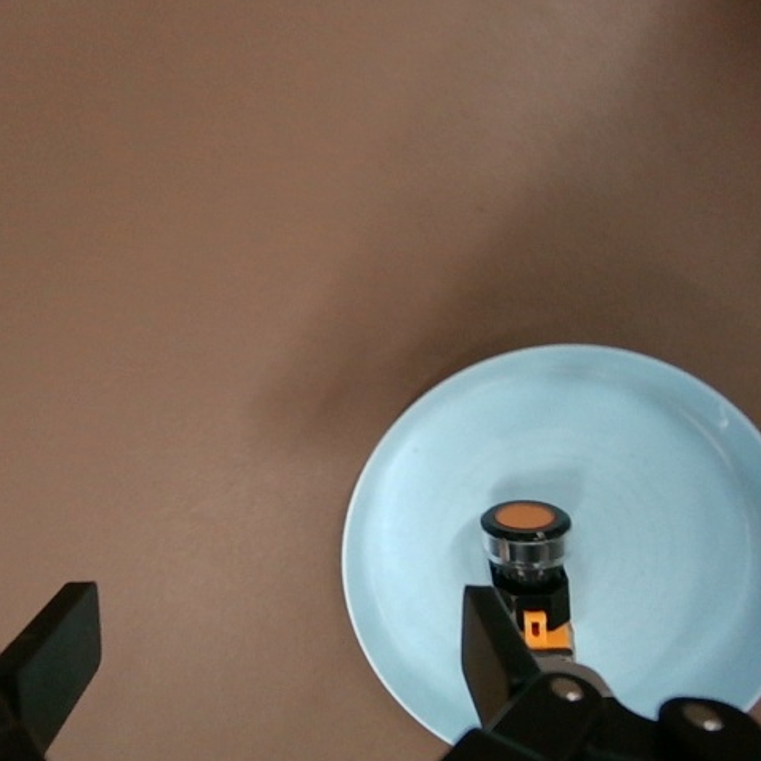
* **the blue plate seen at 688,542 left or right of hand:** Right
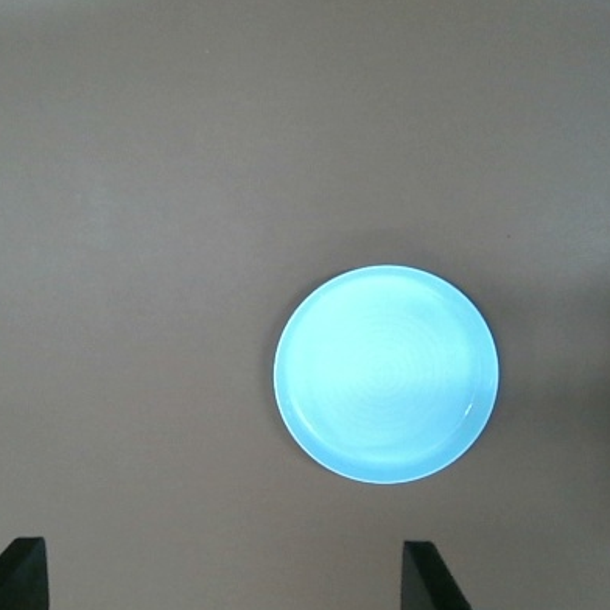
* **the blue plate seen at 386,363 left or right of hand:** Right
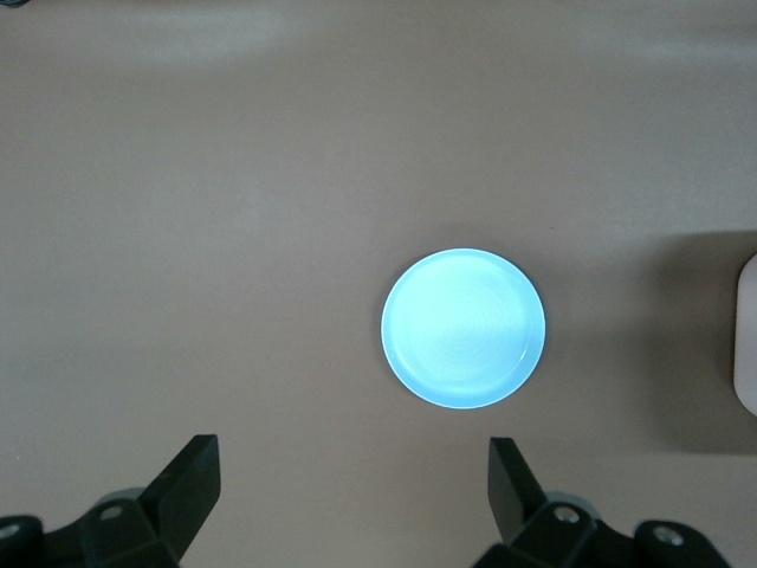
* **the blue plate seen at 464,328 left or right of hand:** Right
